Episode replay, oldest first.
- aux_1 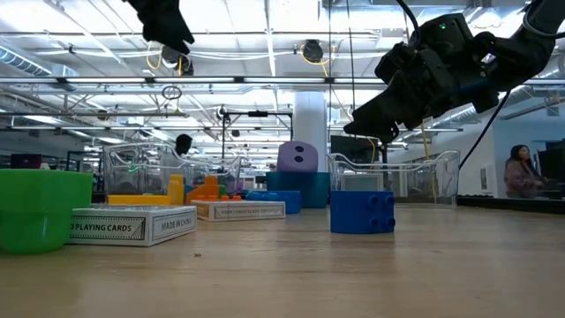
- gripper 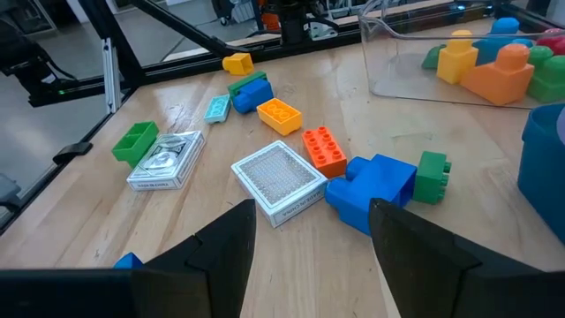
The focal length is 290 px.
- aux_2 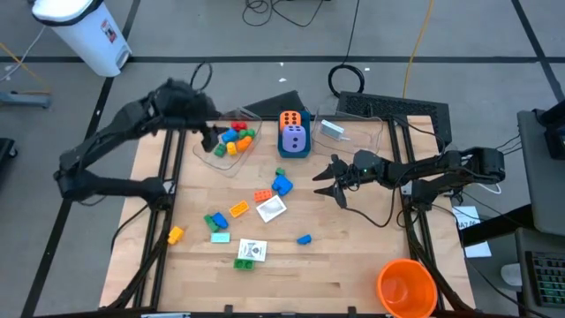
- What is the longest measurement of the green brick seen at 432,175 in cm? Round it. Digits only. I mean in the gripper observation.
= 4
